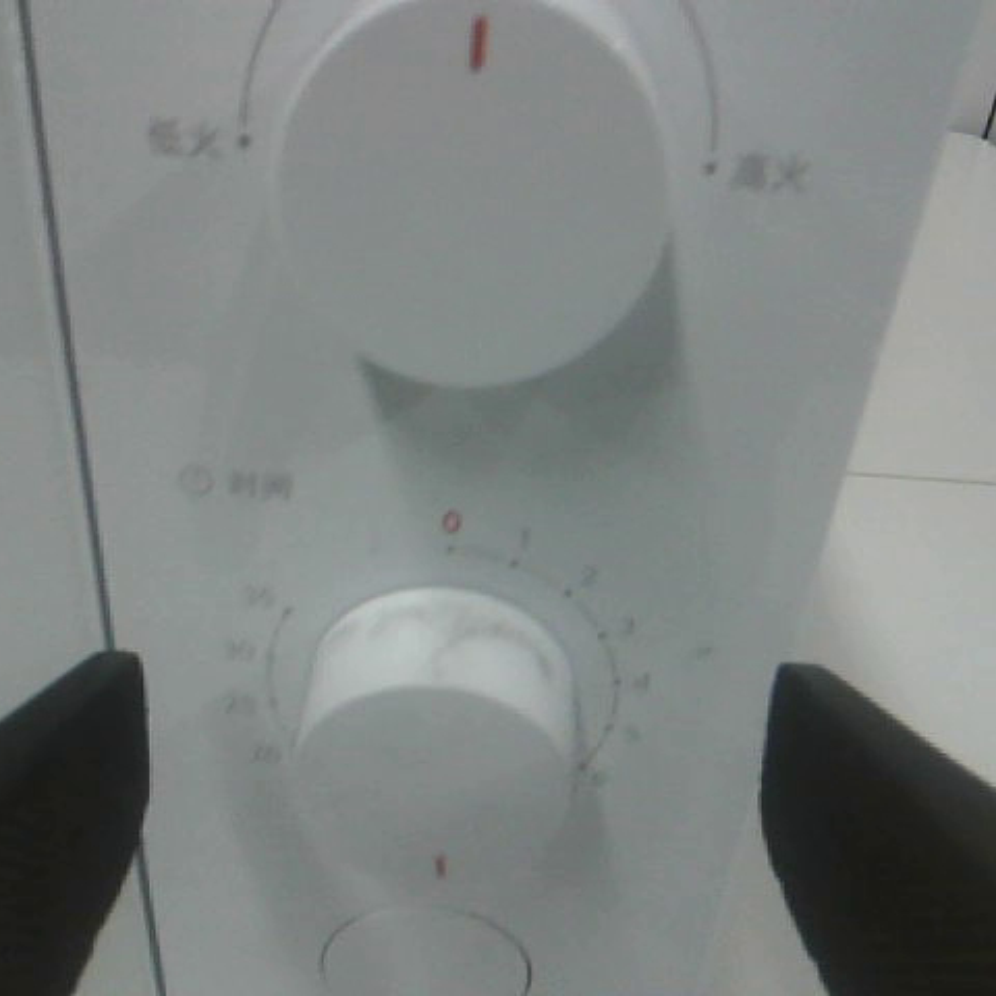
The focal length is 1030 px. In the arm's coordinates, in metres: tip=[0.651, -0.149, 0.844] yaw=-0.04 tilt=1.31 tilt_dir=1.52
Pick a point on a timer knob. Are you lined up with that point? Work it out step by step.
Timer knob: pixel (434, 718)
Going straight down, the gripper lands at: (465, 750)
Error right in the picture ≈ -0.004 m
Error up in the picture ≈ 0.003 m
Picture right, in the arm's axes = (cos(yaw), sin(yaw)) = (cos(-0.04), sin(-0.04)) = (0.999, -0.040)
Picture up, in the arm's axes = (-sin(yaw), cos(yaw)) = (0.040, 0.999)
Move = error right × picture right + error up × picture up = -0.004 × (0.999, -0.040) + 0.003 × (0.040, 0.999) = (-0.004, 0.003) m
Target = tip + move = (0.651, -0.149) + (-0.004, 0.003) = (0.647, -0.146) m
Length of the move = √((-0.004)² + 0.003²) = 0.005 m
Lined up (within 0.02 m)? 0.005 < 0.02, so yes
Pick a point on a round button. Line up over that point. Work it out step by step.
Round button: pixel (422, 959)
Going straight down, the gripper lands at: (465, 750)
Error right in the picture ≈ -0.002 m
Error up in the picture ≈ 0.013 m, after correcting for the viewing angle (in raw pixels, the point is below the landing spot)
Picture right, in the arm's axes = (cos(yaw), sin(yaw)) = (cos(-0.04), sin(-0.04)) = (0.999, -0.040)
Picture up, in the arm's axes = (-sin(yaw), cos(yaw)) = (0.040, 0.999)
Move = error right × picture right + error up × picture up = -0.002 × (0.999, -0.040) + 0.013 × (0.040, 0.999) = (-0.001, 0.013) m
Target = tip + move = (0.651, -0.149) + (-0.001, 0.013) = (0.650, -0.136) m
Length of the move = √((-0.001)² + 0.013²) = 0.013 m
Lined up before the move (within 0.02 m)? 0.013 < 0.02, so yes
